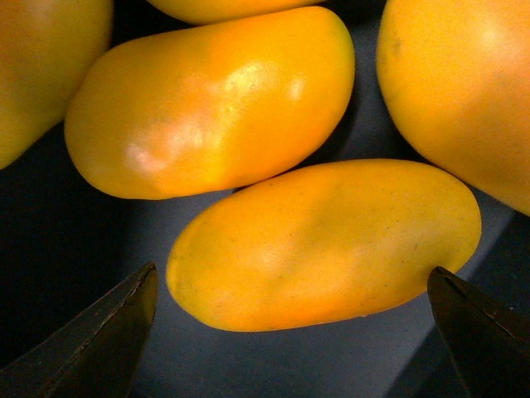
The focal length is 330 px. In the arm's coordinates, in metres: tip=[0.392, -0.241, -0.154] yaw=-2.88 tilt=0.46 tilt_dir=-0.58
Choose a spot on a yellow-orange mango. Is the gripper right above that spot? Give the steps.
Yellow-orange mango: pixel (323, 244)
Going straight down, the gripper lands at: (291, 277)
Gap right in the picture ≈ 0.009 m
Gap up in the picture ≈ 0.010 m
Picture right, in the arm's axes = (cos(yaw), sin(yaw)) = (cos(-2.88), sin(-2.88)) = (-0.966, -0.259)
Picture up, in the arm's axes = (-sin(yaw), cos(yaw)) = (0.259, -0.966)
Move = gap right · picture right + gap up · picture up = 0.009 · (-0.966, -0.259) + 0.010 · (0.259, -0.966) = (-0.006, -0.012) m
Target = tip + move = (0.392, -0.241) + (-0.006, -0.012) = (0.386, -0.253) m
Distance to move = √((-0.006)² + (-0.012)²) = 0.013 m
Lined up (within 0.02 m)? 0.013 < 0.02, so yes
